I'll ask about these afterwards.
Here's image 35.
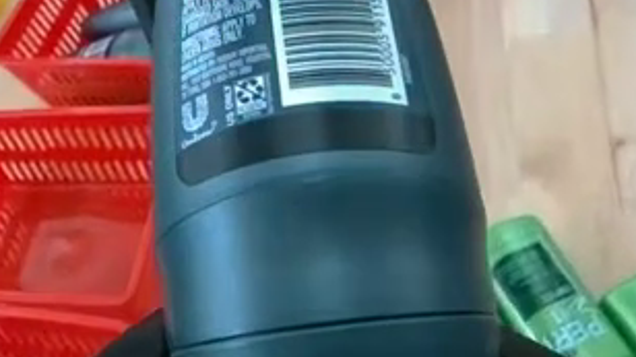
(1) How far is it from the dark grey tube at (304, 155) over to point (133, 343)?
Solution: Approximately 0.037m.
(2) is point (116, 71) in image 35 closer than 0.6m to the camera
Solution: Yes.
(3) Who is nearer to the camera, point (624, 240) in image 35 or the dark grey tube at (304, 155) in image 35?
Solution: Going with the dark grey tube at (304, 155) in image 35.
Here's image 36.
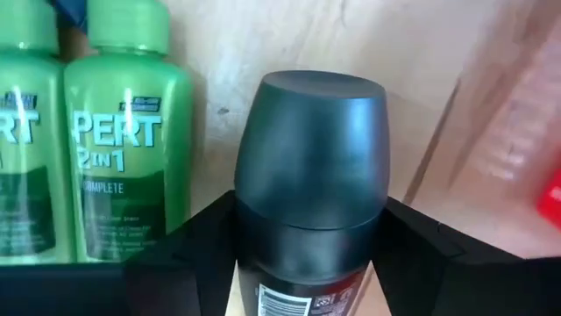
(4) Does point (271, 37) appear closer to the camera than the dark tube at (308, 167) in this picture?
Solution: No.
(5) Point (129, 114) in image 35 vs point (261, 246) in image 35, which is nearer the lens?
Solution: point (261, 246) in image 35
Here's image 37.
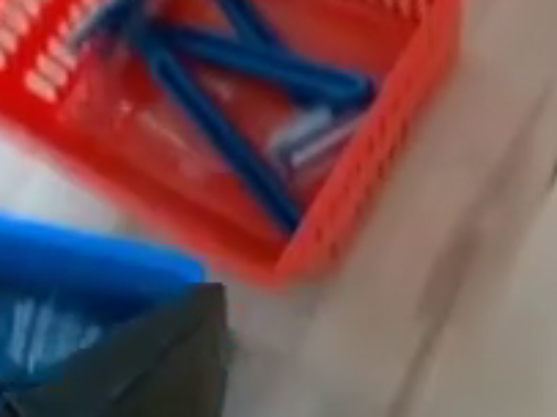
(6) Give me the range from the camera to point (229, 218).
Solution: It's about 0.295m away.
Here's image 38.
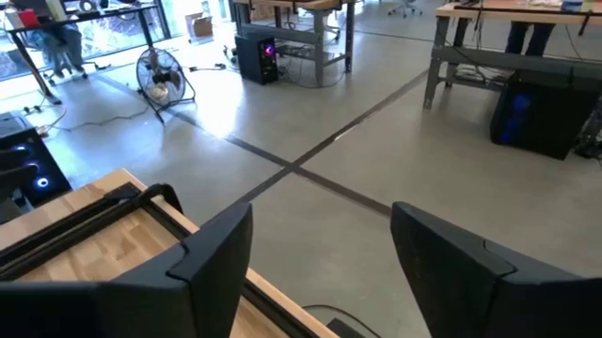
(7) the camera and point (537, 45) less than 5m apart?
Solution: Yes.
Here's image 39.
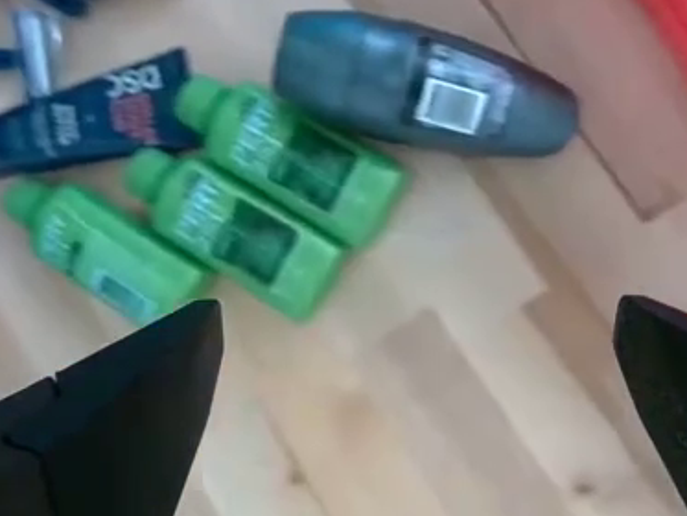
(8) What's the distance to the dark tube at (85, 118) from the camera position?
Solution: 0.264m or so.
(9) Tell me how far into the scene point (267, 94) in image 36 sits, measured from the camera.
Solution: Approximately 0.071m.
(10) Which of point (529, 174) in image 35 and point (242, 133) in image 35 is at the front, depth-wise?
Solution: Should be point (242, 133) in image 35.
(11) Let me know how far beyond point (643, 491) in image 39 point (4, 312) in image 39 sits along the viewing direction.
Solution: Close to 0.069m.
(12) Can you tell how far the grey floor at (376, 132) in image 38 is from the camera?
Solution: Depth: 2.597m.
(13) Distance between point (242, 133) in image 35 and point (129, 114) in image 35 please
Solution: About 0.284m.
